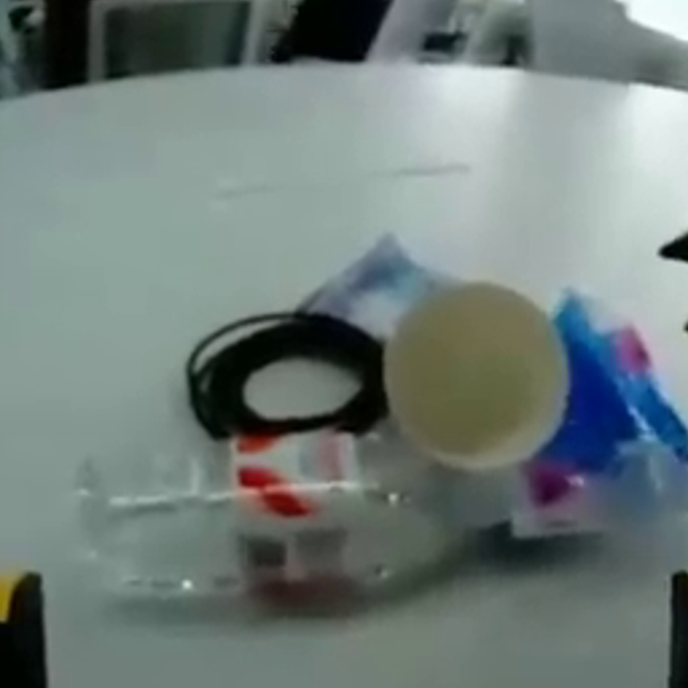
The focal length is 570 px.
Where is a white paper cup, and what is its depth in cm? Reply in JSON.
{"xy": [477, 366], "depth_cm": 20.8}
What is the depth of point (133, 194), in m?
0.510
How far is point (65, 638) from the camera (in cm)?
18.6
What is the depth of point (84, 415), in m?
0.284
